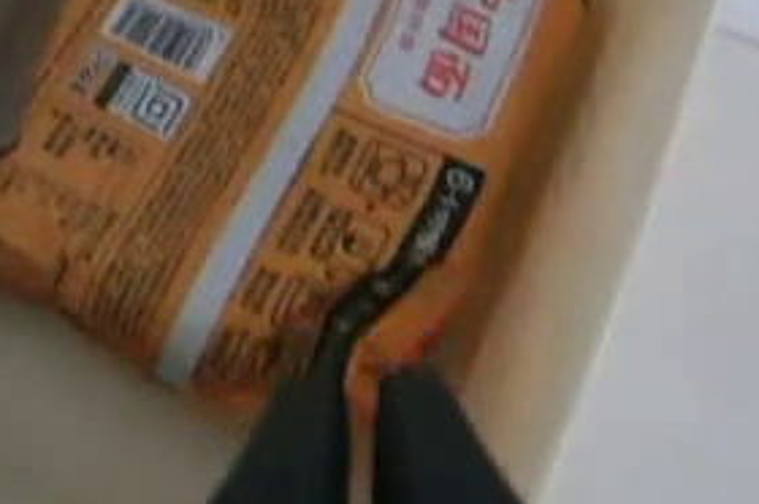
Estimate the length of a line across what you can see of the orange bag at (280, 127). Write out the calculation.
Physical size ≈ 12.3 cm
Edge pixels: (63, 12), (491, 239)
Size in pixels = sqrt((491 - 63)^2 + (239 - 12)^2) = 484 px
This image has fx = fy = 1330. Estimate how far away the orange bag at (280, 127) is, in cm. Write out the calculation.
Distance from the camera = focal length * physical size / size in pixels = 1330 * 12.3 / 484 = 33.8 cm
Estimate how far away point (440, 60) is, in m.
0.33
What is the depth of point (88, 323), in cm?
32.7
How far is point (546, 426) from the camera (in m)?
0.22
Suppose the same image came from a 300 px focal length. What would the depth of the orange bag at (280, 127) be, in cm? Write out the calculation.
Distance from the camera = focal length * physical size / size in pixels = 300 * 12.3 / 484 = 7.6 cm
